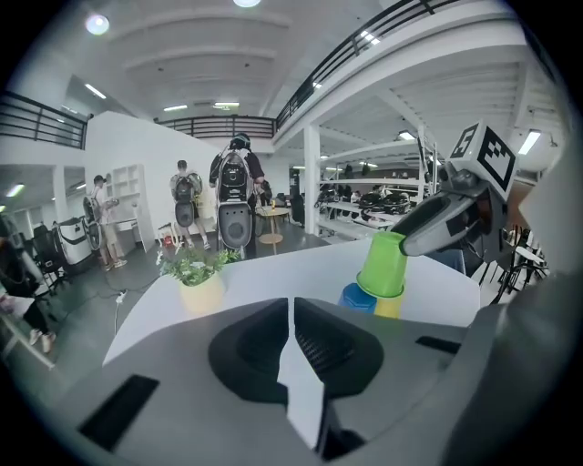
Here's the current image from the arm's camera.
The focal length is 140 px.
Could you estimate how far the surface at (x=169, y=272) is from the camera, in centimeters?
It's roughly 26.7 centimeters from the lens.
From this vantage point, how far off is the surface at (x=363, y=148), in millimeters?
It's roughly 1695 millimeters from the lens.
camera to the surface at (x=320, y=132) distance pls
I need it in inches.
About 127.8 inches.
